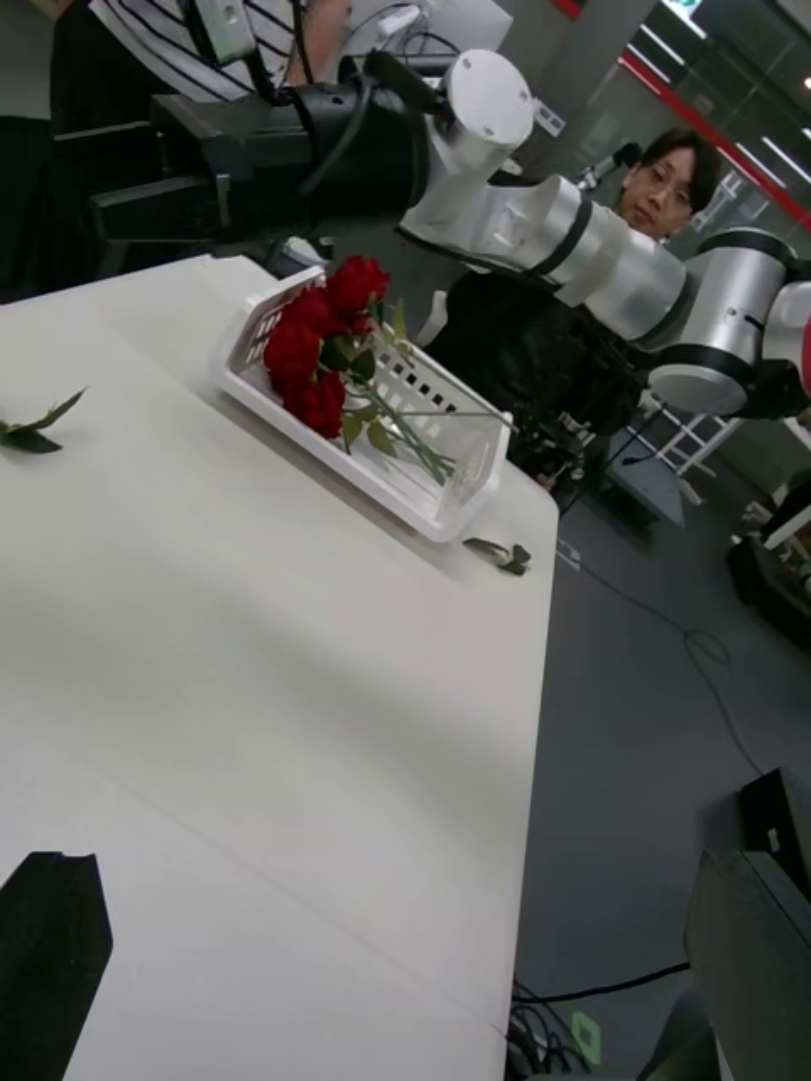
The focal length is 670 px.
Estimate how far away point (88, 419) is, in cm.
65.1
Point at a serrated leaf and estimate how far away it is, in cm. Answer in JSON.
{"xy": [379, 436], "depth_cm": 89.0}
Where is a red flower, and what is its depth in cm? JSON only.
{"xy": [321, 407], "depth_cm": 81.1}
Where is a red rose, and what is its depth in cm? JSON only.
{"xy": [353, 287], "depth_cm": 86.6}
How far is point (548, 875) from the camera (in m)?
1.63
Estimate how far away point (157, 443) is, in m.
0.69
